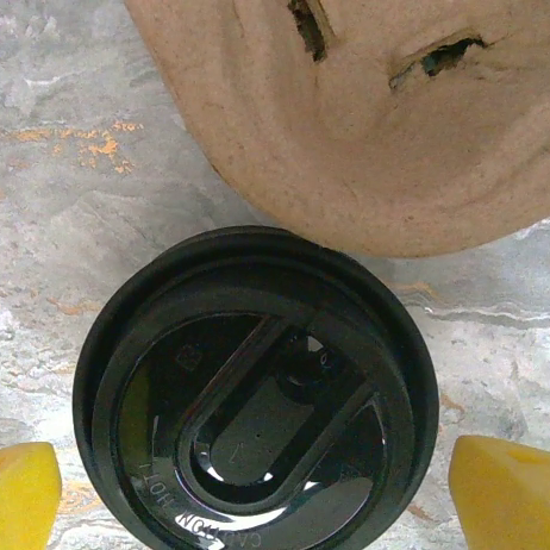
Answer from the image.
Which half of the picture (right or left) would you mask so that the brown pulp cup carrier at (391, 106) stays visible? left
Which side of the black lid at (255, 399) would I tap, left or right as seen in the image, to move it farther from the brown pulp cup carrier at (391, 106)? right
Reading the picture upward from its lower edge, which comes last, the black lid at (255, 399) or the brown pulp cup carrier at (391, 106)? the brown pulp cup carrier
